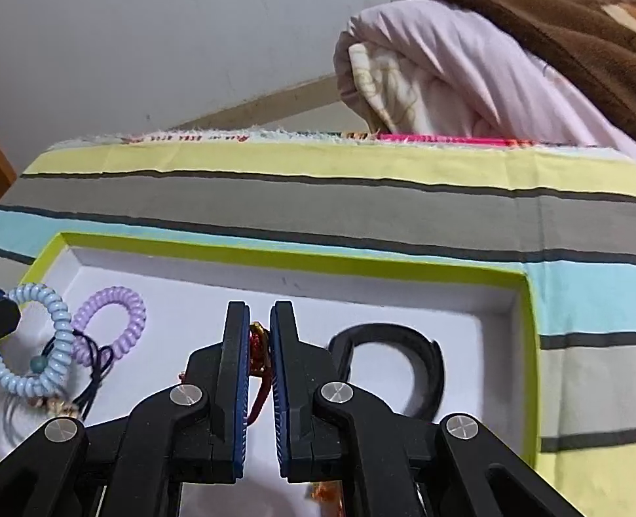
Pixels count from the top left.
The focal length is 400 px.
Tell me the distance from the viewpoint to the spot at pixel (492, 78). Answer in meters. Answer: 0.37 m, roughly.
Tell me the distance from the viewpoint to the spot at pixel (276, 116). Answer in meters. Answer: 1.28 m, roughly.
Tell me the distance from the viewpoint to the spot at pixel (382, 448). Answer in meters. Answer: 0.07 m, roughly.
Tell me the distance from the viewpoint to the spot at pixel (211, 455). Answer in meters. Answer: 0.07 m, roughly.
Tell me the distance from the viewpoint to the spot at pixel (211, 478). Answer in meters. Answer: 0.07 m, roughly.
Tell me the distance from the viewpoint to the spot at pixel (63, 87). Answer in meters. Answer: 0.98 m, roughly.
